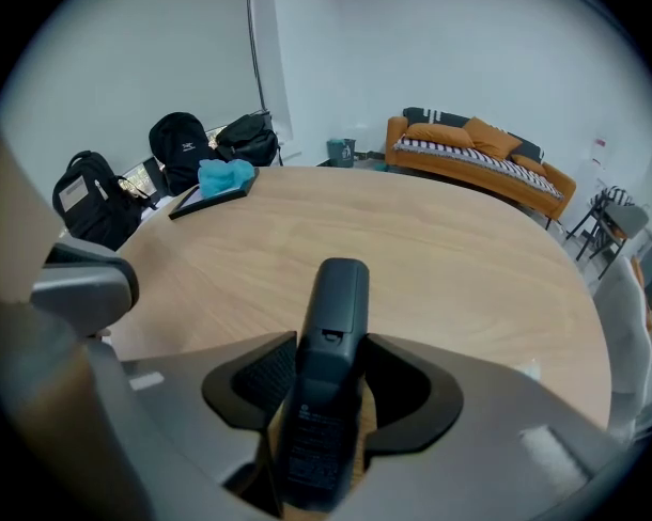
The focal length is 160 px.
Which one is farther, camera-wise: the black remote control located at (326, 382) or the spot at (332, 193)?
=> The spot at (332, 193)
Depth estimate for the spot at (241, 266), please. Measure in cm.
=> 17.0 cm
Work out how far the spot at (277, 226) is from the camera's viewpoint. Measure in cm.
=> 21.0 cm
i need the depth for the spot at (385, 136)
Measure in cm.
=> 153.7 cm
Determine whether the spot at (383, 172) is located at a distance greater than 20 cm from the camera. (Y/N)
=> Y
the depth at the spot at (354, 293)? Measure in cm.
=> 10.9 cm
